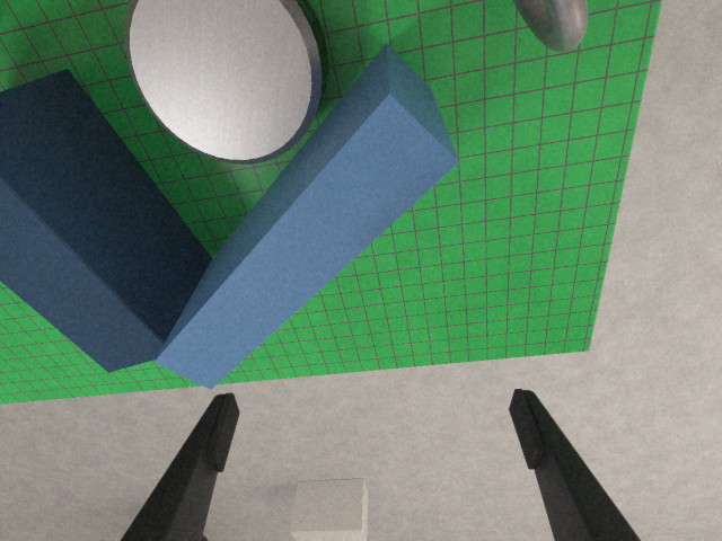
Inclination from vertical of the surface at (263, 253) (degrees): 90
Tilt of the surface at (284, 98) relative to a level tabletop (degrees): 0
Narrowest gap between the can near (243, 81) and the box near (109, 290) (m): 0.044
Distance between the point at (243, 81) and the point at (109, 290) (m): 0.116
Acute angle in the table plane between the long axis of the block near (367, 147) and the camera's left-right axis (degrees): 49
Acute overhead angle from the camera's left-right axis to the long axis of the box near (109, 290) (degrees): 68
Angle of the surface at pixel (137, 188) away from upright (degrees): 0
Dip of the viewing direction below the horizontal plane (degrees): 53
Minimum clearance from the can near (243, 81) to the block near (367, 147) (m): 0.006
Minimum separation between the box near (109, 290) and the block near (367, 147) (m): 0.005
